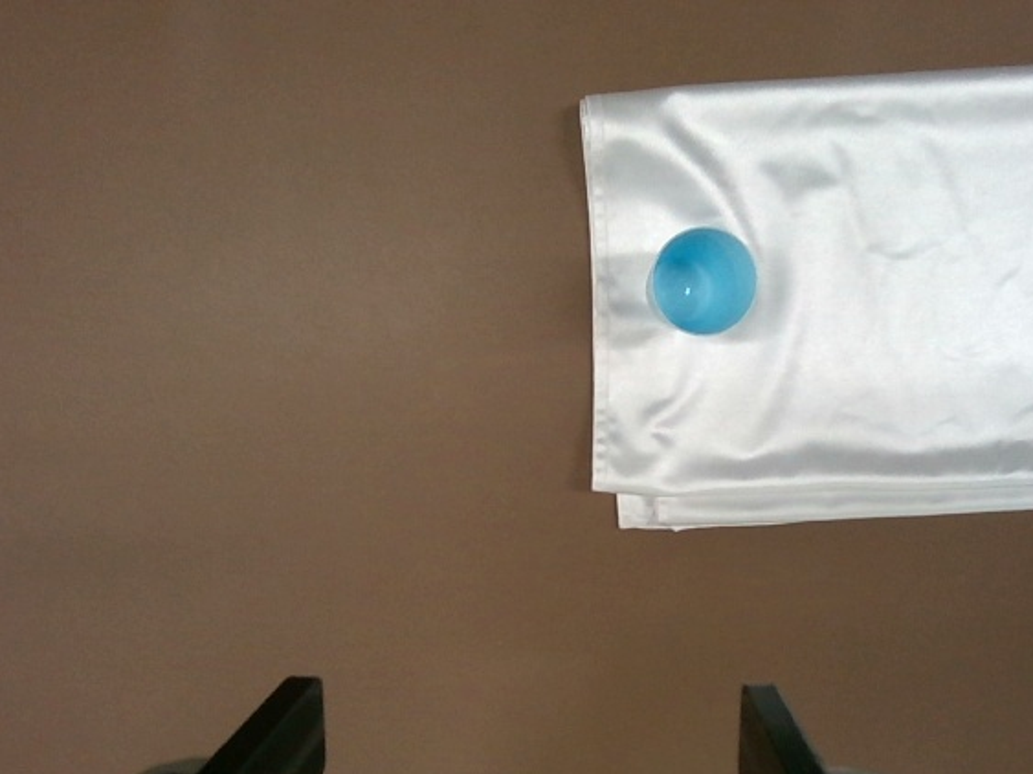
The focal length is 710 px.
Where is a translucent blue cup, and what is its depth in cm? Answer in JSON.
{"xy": [705, 270], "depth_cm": 48.5}
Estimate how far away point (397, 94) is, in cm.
55.8
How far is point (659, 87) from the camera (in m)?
0.556
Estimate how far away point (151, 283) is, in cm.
58.1
